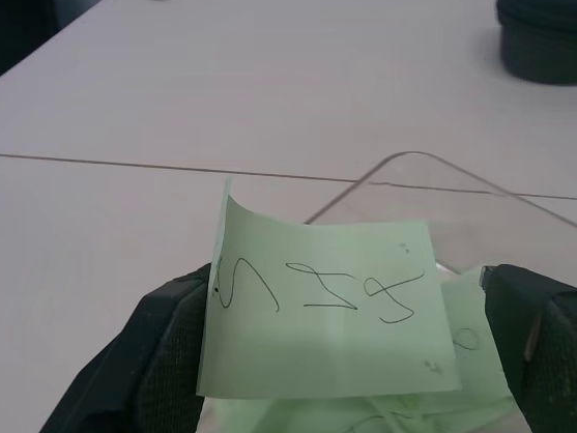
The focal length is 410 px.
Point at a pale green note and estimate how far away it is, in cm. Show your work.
Position in the image: (323, 312)
Edge pixels: (209, 296), (446, 321)
Size in the image = √((446 − 209)² + (321 − 296)²) = 238 px
Actual size ≈ 5.8 cm
Distance = focal length × actual size ÷ size in the image = 410 × 5.8 ÷ 238 = 10.0 cm
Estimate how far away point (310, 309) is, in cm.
10.0
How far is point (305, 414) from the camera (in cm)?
13.0
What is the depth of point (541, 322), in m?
0.073
